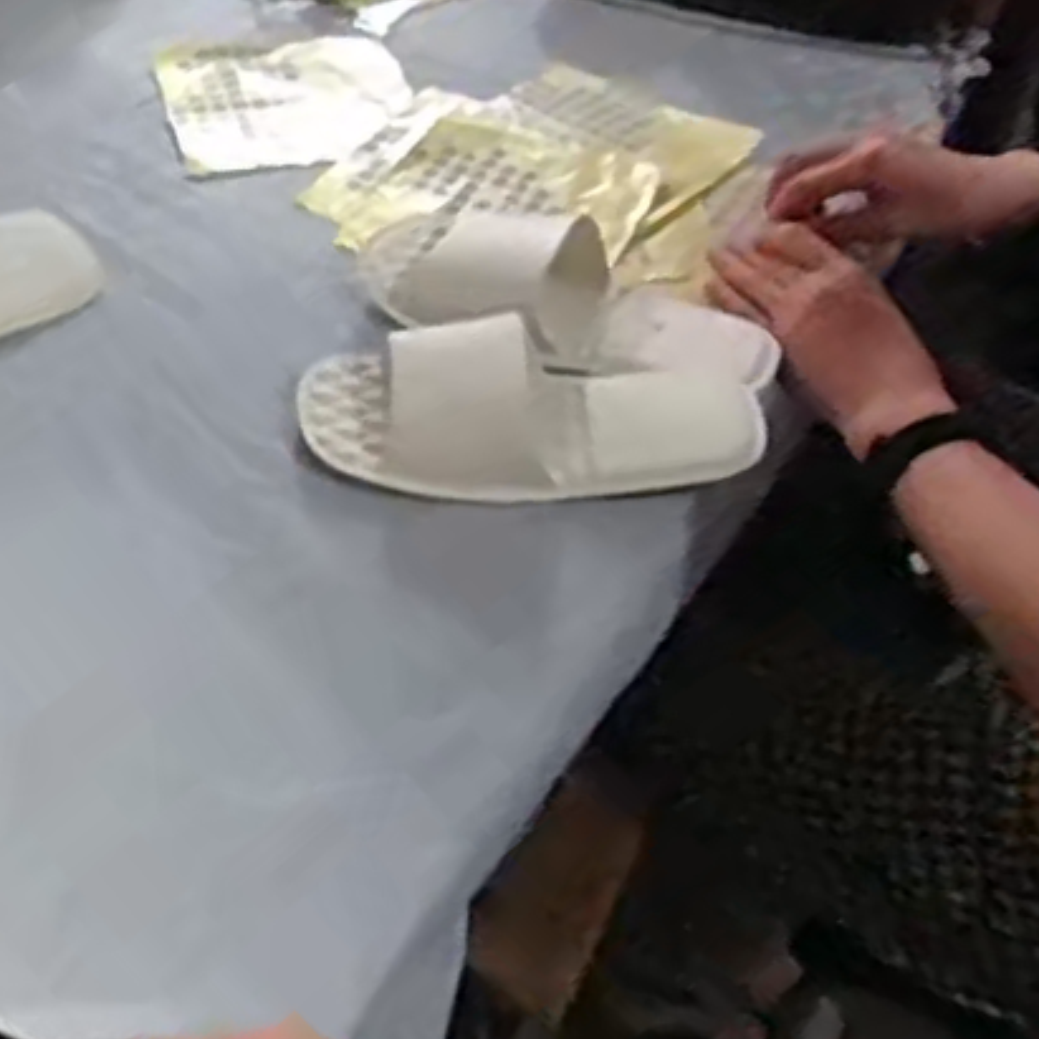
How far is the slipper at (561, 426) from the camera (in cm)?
76.3
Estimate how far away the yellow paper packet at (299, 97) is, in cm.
101.2
